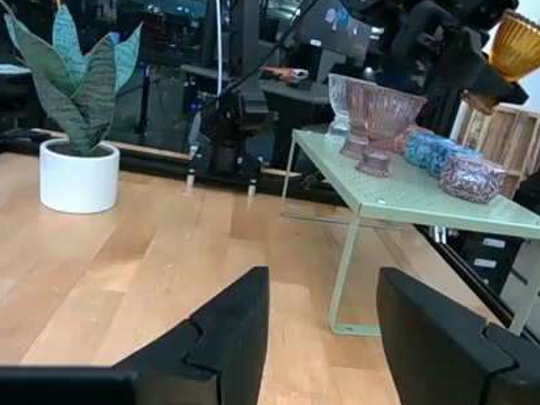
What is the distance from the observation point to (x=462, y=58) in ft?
1.412

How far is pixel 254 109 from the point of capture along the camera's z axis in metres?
0.701

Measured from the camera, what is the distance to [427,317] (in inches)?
2.97

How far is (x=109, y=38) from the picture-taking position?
0.484 m

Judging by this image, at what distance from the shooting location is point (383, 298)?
10.0 cm

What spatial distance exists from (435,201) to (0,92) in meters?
2.019

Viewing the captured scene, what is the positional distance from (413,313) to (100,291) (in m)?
0.378

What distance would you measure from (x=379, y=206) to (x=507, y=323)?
0.894ft

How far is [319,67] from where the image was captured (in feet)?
4.428

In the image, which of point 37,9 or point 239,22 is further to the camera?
point 37,9

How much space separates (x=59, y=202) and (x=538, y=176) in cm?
82.7

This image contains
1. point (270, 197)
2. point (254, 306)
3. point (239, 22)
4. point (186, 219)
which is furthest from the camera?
point (270, 197)

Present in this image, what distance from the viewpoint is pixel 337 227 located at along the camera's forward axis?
0.679 m

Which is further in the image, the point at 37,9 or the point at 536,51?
the point at 37,9

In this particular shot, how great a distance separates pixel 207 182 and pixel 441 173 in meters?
0.404

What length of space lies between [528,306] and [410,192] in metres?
0.177

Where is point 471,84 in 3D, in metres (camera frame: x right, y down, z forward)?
(0.207, -0.121, 0.430)

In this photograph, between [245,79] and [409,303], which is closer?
[409,303]

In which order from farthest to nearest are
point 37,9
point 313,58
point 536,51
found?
point 37,9 > point 313,58 > point 536,51

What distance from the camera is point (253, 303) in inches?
3.21

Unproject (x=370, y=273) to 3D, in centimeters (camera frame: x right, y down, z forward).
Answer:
(13.1, 9.2, 54.7)

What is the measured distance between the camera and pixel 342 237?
64.2cm

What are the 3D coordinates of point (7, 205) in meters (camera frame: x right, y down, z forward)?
(-0.327, 0.003, 0.534)
